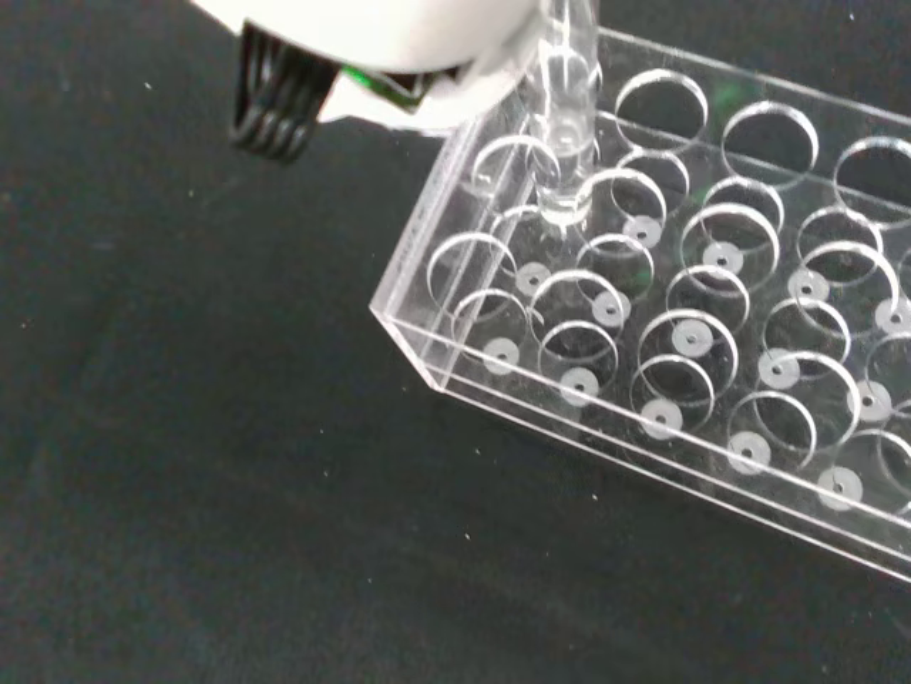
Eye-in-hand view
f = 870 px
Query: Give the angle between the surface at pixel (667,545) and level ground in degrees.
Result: around 0°
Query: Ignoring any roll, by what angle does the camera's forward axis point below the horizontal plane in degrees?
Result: around 72°
